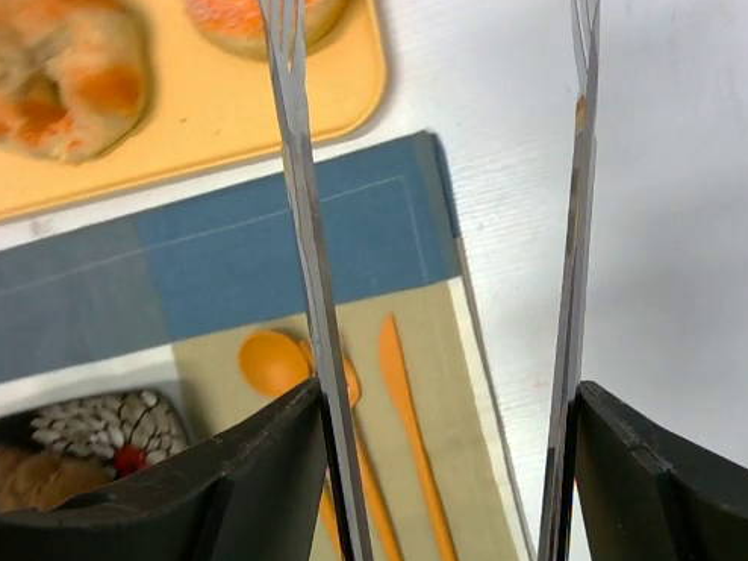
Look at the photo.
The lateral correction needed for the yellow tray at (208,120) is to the left.
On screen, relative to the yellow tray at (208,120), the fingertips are lower.
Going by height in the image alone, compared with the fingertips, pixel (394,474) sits lower.
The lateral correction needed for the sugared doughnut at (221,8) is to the left.
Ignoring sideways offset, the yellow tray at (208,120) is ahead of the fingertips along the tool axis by 22.3 centimeters.
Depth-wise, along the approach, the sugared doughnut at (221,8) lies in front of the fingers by 22.8 centimeters.
